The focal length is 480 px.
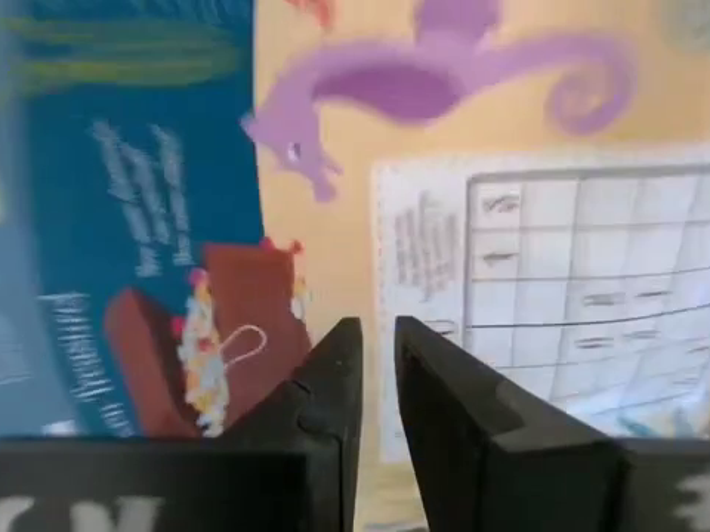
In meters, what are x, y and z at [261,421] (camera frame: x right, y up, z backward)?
(-0.012, -0.020, -0.061)

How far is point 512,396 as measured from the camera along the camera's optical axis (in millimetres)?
70

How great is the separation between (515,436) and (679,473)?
0.084 feet

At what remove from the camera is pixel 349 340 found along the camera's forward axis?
9.1cm

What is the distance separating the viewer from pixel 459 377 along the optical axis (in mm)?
76

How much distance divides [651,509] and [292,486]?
0.026 metres

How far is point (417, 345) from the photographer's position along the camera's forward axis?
9.0 cm

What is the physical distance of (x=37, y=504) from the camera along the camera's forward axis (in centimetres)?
3.3

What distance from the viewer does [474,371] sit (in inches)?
3.07

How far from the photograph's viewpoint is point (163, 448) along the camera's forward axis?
3.4 centimetres

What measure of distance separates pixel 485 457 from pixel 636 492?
0.026 metres

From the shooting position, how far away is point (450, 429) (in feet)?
0.238

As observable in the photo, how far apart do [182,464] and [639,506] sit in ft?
0.110

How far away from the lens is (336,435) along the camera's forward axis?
2.32 inches

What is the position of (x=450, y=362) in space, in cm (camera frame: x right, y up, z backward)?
(1.6, -1.6, -8.1)

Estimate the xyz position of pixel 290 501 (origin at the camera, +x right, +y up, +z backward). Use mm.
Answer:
(-5, -17, -34)
